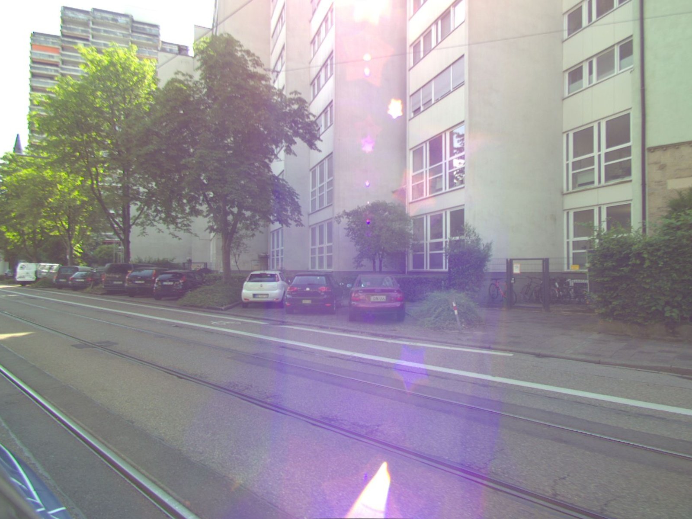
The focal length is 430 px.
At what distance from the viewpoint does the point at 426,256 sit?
2226 cm

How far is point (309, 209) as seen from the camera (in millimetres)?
29151

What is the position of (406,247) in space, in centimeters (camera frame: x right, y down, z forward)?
(296, -59, 2092)

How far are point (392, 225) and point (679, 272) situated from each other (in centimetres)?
1305

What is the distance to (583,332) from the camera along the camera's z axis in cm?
962

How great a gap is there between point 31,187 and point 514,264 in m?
41.8

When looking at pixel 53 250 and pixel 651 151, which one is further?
pixel 53 250

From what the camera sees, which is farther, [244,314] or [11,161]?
[11,161]

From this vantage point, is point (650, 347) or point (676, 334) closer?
point (650, 347)

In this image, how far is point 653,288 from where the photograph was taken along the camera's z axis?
8898 millimetres

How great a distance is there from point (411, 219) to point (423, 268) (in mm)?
2635

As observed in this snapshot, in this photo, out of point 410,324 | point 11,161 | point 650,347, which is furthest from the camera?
point 11,161

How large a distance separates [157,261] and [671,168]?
4185cm

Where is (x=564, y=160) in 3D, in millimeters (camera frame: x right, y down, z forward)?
(10641, -4687, 20527)

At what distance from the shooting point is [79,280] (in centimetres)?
2982

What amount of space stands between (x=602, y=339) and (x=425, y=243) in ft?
45.4

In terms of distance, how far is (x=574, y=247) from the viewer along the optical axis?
20.0 m

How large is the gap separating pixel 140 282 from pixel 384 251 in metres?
13.1

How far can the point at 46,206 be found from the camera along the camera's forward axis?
35403 millimetres

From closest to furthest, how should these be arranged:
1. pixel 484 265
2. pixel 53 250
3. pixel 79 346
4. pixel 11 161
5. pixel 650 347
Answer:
pixel 650 347, pixel 79 346, pixel 484 265, pixel 11 161, pixel 53 250

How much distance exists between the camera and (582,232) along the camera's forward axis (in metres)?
20.8

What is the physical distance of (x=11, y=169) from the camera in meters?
46.2

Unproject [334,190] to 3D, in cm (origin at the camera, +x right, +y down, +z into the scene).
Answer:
(-63, -374, 2410)
